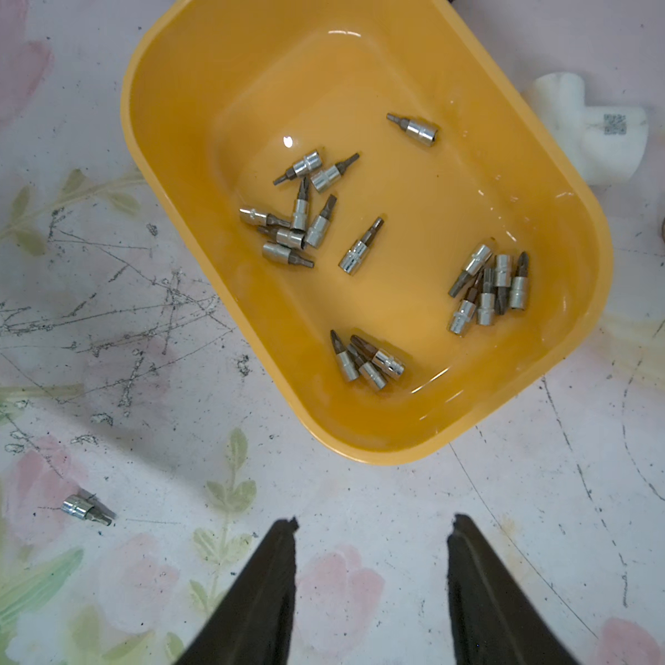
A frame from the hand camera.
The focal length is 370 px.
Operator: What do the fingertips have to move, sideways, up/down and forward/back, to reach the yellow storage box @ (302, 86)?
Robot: 4.5 cm left, 10.9 cm up, 22.0 cm forward
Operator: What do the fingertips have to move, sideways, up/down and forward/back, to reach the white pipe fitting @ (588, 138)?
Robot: 11.2 cm right, 8.2 cm up, 15.0 cm forward
